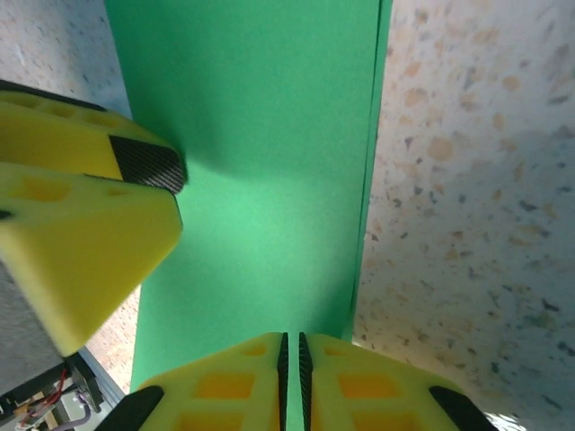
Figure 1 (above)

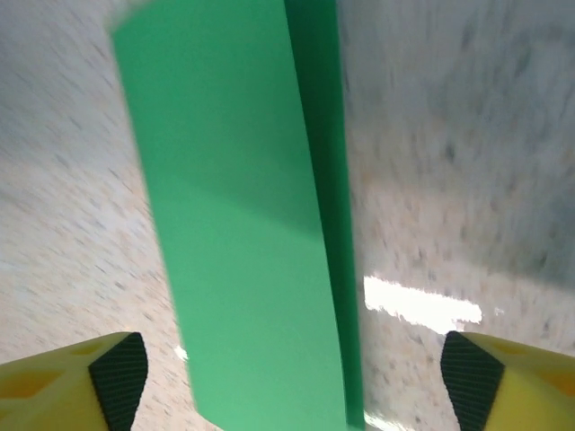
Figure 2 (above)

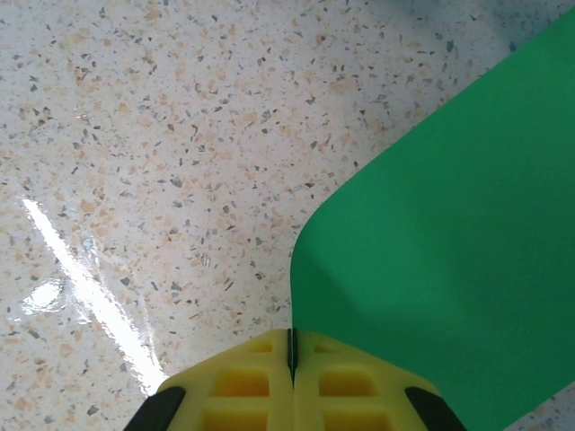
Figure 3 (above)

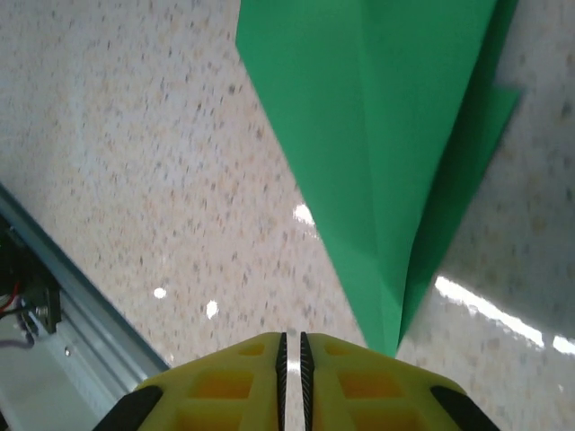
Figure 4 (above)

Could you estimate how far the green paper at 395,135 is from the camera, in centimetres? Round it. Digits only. 11
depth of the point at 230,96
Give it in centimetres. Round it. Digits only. 15
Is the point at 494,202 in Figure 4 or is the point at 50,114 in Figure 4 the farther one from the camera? point at 50,114 in Figure 4
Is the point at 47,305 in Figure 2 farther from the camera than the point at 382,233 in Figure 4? yes
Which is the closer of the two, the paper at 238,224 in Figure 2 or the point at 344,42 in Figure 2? point at 344,42 in Figure 2
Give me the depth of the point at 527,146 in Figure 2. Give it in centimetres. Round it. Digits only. 10
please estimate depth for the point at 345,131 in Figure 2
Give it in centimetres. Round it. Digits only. 12
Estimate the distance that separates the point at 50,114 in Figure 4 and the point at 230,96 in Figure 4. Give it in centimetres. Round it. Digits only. 20
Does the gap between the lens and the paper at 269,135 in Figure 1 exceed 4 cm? yes
